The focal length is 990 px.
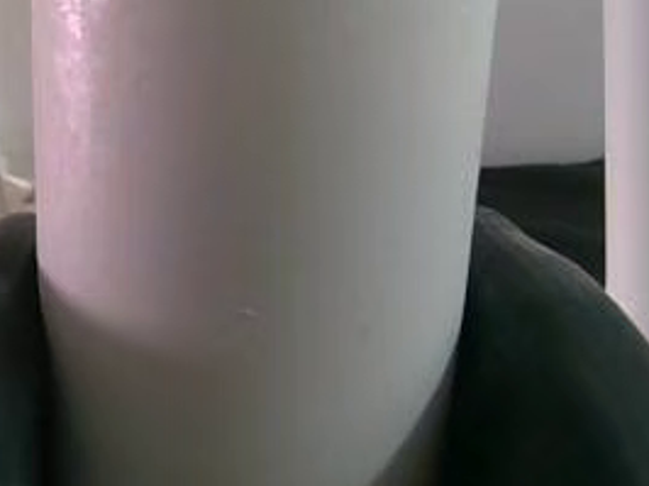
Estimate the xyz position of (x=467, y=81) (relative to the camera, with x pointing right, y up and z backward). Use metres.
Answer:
(0.010, 0.011, -0.070)

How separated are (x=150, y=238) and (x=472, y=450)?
28 mm

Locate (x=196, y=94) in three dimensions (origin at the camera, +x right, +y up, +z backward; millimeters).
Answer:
(-8, 9, -62)

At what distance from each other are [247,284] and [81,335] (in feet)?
0.046

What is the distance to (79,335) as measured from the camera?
0.070m

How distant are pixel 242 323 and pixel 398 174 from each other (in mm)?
14

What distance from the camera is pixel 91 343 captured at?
0.069 metres

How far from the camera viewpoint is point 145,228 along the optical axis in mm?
65

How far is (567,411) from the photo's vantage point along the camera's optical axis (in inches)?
2.64

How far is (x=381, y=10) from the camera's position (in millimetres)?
63

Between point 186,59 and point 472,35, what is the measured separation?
2.0 centimetres

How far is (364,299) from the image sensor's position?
0.068 meters

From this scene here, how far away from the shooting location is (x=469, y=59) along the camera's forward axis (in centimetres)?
7.0

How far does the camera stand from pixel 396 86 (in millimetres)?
65

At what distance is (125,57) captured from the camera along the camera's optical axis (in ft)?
0.206

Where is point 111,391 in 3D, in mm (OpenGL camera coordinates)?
(-15, -11, -70)
